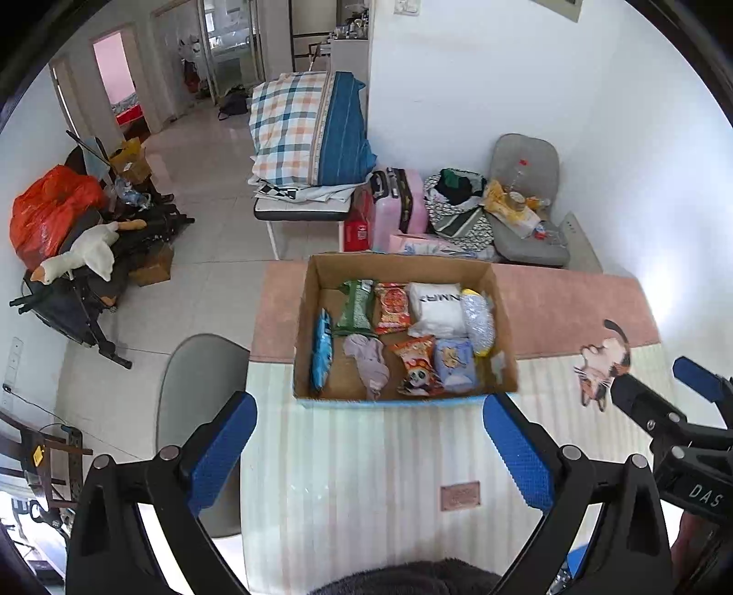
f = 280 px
[request] is the spot at x=464, y=449 behind the spot at x=540, y=262 depth-wise
[reply] No
[request] For my depth test, please say which of the spot at x=534, y=443 and the spot at x=355, y=341 is the farther object.
[reply] The spot at x=355, y=341
[request] The spot at x=522, y=203 — depth?
[reply] 101.2 cm
[request] What's the distance from my viewpoint to the spot at x=478, y=208?
[reply] 113.2 cm
[request] Camera-to-spot at x=549, y=189 range?
[reply] 107.3 cm
[request] I'm wondering how far the spot at x=540, y=262 is from the spot at x=534, y=443.
[reply] 121.9 cm
[request] how far away is the spot at x=464, y=449 from the spot at x=522, y=203
[reply] 103.9 cm
